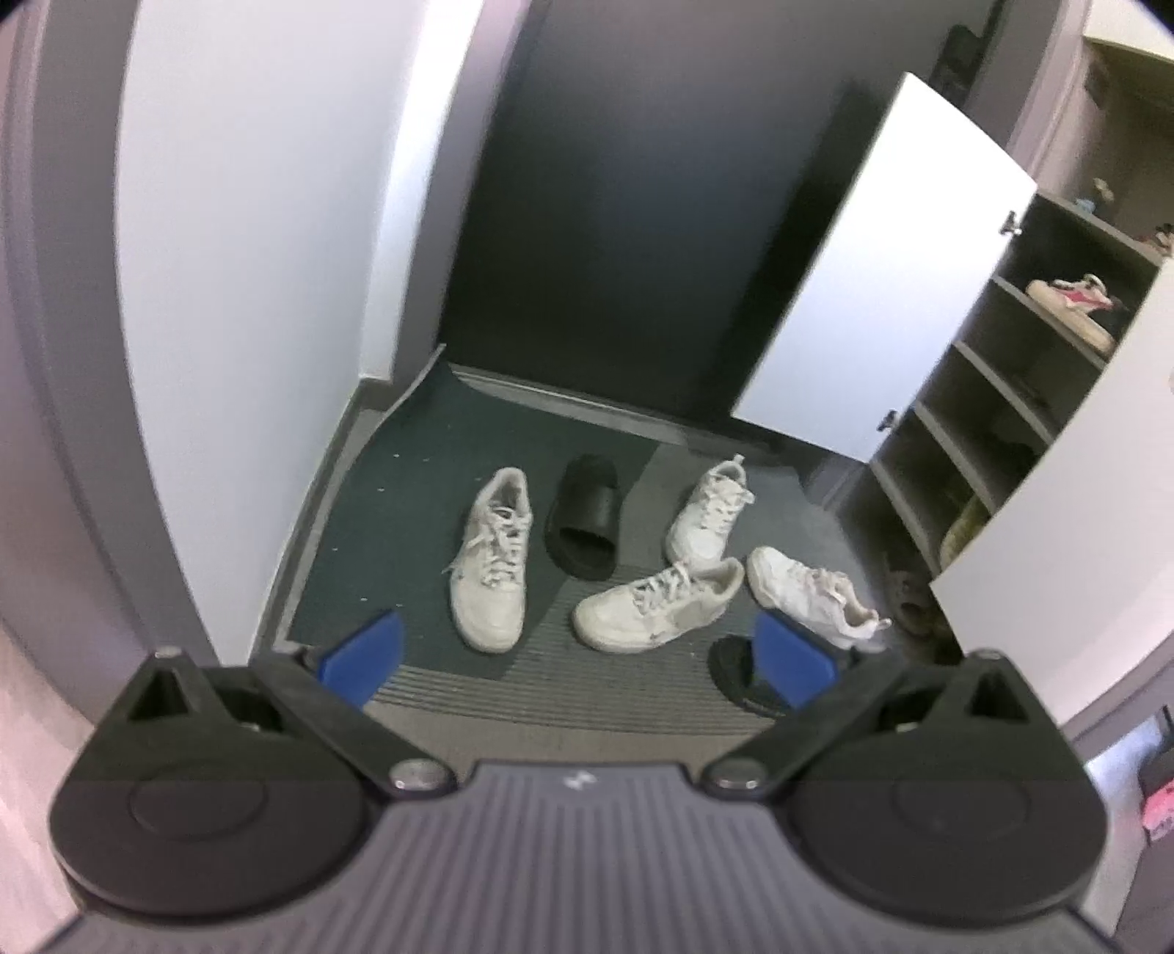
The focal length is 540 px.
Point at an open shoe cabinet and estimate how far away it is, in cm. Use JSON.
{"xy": [984, 456], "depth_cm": 93.6}
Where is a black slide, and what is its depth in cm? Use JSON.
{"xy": [584, 514], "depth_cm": 88.5}
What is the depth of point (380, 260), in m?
0.801
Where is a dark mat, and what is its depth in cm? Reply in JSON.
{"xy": [389, 529], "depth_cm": 79.1}
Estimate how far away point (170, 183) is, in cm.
19.1
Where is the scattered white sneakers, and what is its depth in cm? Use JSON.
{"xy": [492, 558], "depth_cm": 72.4}
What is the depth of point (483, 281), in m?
1.043
